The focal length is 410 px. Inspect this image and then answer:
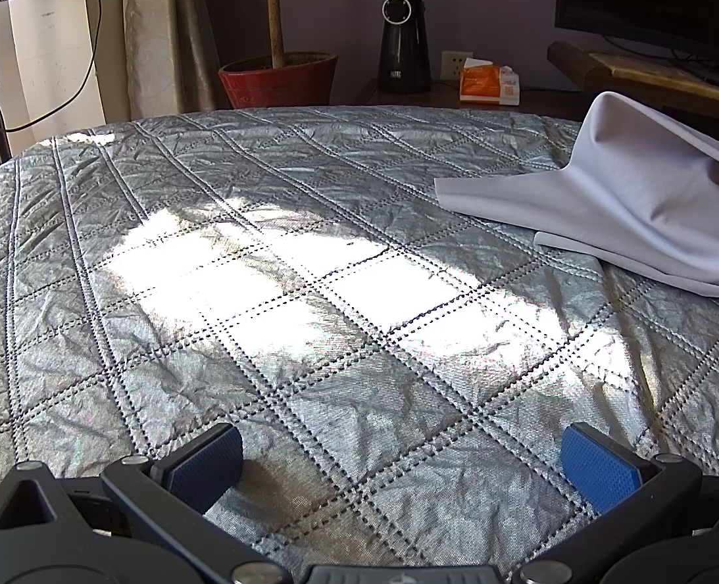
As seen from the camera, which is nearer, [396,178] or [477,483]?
[477,483]

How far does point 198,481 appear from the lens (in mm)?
100

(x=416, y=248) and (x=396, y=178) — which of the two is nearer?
(x=416, y=248)

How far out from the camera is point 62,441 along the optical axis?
0.431ft

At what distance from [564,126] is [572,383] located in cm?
30.1

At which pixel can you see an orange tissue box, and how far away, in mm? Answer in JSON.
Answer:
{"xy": [489, 85], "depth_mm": 837}

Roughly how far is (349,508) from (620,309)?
0.142 m

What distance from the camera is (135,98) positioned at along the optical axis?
0.873 m

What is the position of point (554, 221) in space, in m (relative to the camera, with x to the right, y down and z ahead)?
(0.101, -0.038, 0.221)

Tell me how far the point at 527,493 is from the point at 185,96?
1.021m

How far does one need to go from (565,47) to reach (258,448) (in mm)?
1085

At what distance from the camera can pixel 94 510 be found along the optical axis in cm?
7.6

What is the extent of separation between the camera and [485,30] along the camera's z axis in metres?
1.011

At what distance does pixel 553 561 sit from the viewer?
5.5cm

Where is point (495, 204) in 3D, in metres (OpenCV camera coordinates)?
(0.073, -0.048, 0.236)

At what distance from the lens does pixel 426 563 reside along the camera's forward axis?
0.332ft

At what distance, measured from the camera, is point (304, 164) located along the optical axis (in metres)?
0.306

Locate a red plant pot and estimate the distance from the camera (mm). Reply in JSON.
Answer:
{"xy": [279, 78], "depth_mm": 793}

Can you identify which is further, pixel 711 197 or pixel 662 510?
pixel 711 197
